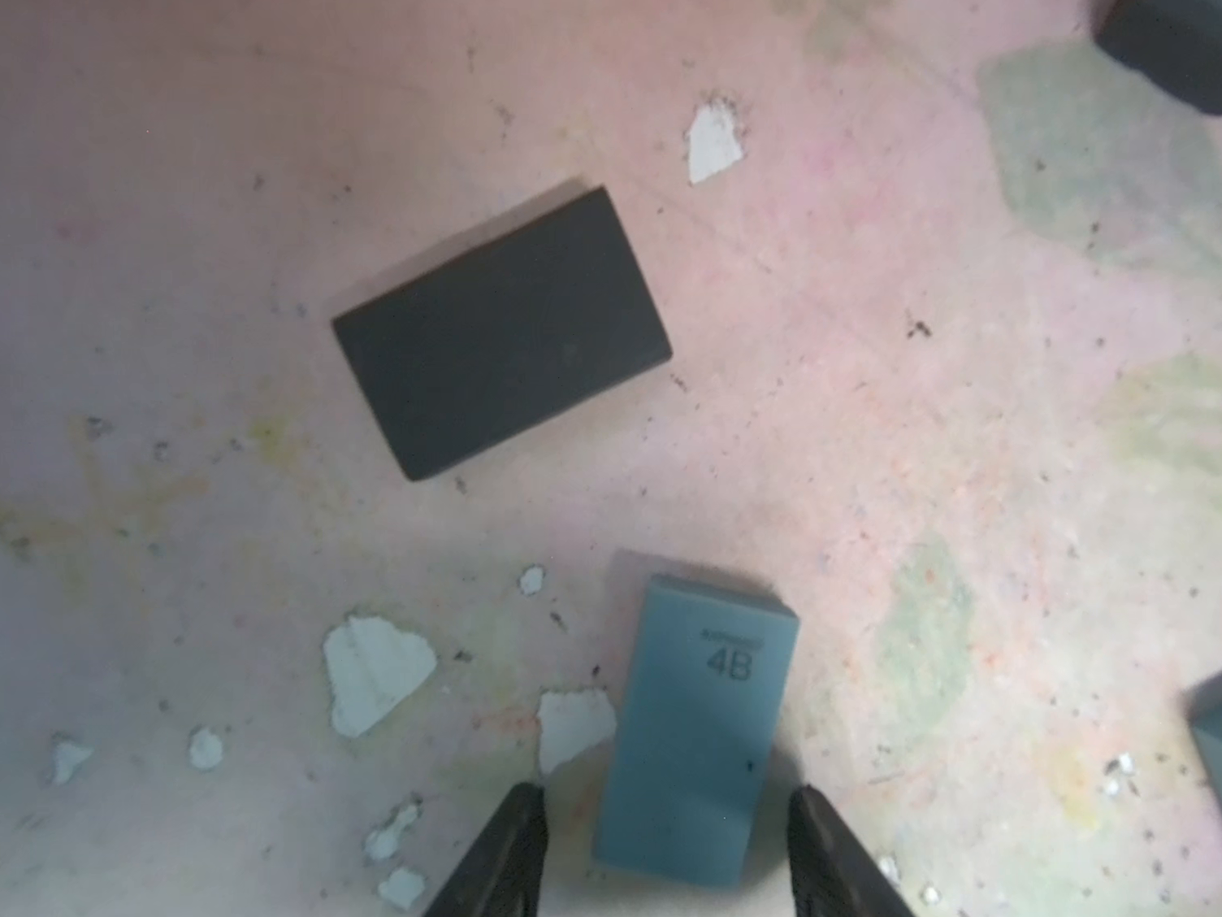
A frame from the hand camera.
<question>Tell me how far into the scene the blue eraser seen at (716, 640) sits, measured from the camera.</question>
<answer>0.082 m</answer>
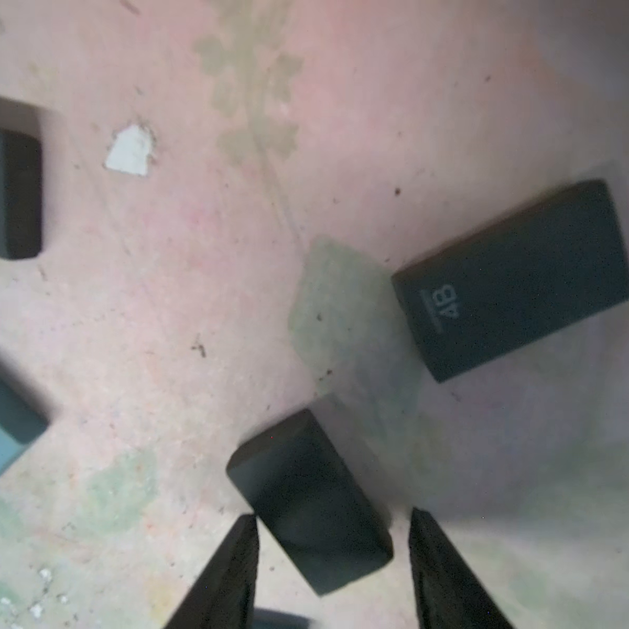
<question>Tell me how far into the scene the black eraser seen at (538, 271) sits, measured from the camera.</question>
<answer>0.074 m</answer>
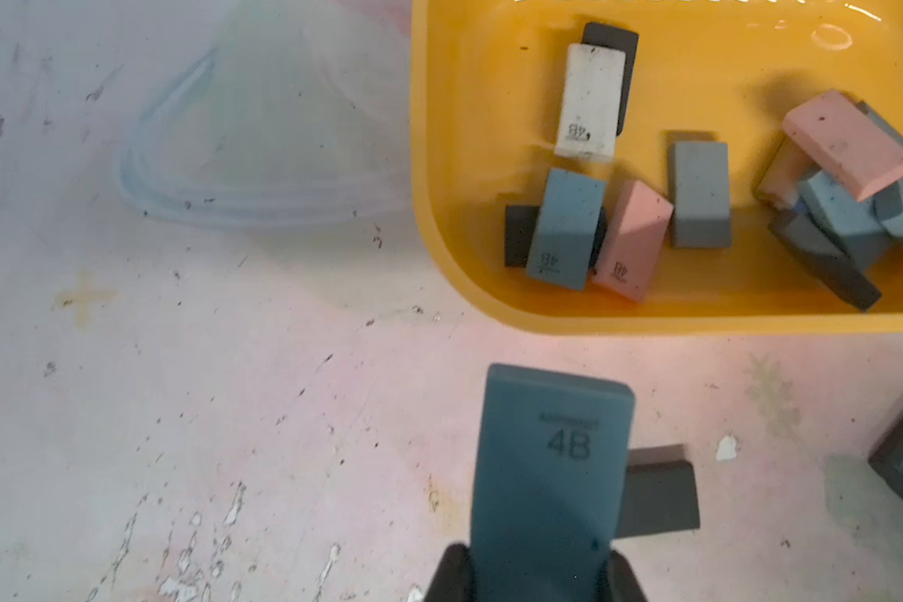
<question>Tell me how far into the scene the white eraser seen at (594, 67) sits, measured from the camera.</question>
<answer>0.223 m</answer>
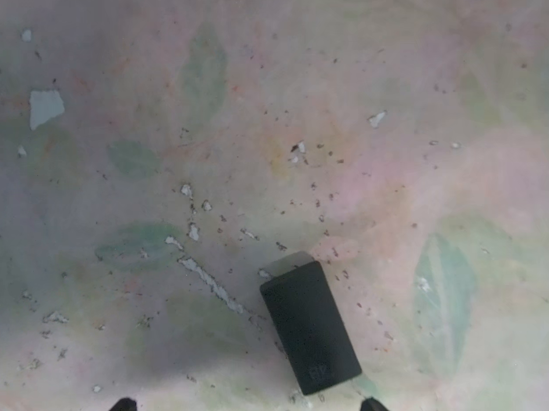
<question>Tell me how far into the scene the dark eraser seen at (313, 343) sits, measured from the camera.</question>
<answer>0.112 m</answer>
